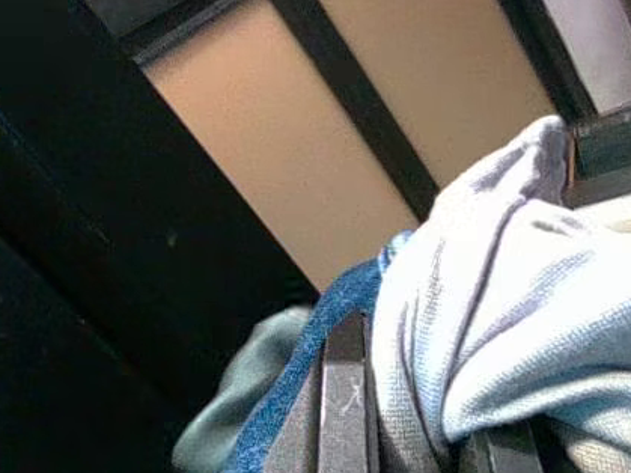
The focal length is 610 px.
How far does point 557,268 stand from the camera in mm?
76

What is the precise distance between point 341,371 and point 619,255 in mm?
40

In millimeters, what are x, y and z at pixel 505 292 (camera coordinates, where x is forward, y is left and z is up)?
(78, -25, -7)

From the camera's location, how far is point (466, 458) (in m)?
0.076

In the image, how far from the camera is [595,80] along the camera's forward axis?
0.960m

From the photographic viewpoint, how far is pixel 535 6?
2.974 ft

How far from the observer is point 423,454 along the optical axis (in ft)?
0.254

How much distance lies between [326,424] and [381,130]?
30.95 inches

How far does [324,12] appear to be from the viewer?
0.802 meters

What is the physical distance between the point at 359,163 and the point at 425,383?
75.9 cm

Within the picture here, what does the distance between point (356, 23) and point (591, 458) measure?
815 mm

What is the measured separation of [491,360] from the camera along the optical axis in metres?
0.074

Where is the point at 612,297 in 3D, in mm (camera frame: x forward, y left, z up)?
(70, -35, -7)

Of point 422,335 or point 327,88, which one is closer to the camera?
point 422,335

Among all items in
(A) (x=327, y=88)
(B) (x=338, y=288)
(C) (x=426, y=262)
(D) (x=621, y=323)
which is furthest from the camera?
(A) (x=327, y=88)

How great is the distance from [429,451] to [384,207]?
30.56 inches

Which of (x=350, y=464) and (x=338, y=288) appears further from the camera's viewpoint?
(x=338, y=288)

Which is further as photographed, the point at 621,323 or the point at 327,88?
the point at 327,88

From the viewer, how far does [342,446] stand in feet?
0.240

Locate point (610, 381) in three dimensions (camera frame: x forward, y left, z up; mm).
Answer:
(69, -34, -17)

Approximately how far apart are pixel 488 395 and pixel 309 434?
0.023 metres

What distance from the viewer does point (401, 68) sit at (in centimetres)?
85.1

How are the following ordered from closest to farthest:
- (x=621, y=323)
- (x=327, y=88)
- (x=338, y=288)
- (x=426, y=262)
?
(x=621, y=323)
(x=426, y=262)
(x=338, y=288)
(x=327, y=88)
